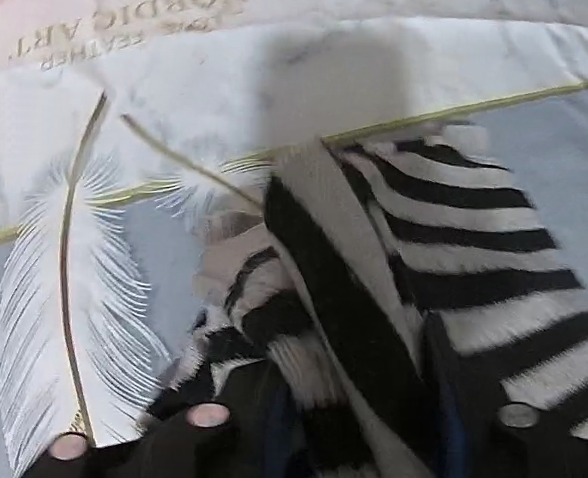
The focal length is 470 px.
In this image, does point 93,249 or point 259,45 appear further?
point 259,45

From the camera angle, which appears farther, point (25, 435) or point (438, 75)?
point (438, 75)

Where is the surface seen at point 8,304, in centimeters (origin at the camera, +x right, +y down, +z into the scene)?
(-15.4, 3.6, 21.5)

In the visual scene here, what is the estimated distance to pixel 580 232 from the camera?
0.910 ft

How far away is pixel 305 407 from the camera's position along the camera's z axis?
106 mm

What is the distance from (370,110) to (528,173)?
0.12 meters

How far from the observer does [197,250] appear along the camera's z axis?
0.24 metres

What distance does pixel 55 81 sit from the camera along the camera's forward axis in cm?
26.6

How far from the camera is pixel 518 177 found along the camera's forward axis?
11.20 inches

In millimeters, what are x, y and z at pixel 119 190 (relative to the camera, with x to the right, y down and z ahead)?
(-98, -26, 246)

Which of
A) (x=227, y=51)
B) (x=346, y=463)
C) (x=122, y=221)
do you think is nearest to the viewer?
(x=346, y=463)

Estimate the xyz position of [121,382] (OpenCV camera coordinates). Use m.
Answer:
(-0.086, 0.070, 0.211)

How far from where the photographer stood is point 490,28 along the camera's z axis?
335 millimetres

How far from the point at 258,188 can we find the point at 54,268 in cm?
12.2

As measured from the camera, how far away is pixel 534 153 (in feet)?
0.97

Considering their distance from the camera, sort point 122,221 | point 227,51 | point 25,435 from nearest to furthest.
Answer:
point 25,435 < point 122,221 < point 227,51

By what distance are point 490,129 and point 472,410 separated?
0.26 m

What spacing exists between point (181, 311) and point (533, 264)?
7.12 inches

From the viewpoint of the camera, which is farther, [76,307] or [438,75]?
[438,75]

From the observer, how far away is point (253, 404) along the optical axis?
0.09m

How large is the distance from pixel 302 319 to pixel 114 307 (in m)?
0.14

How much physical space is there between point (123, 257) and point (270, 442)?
6.95 inches

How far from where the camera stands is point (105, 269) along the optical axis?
0.754 ft
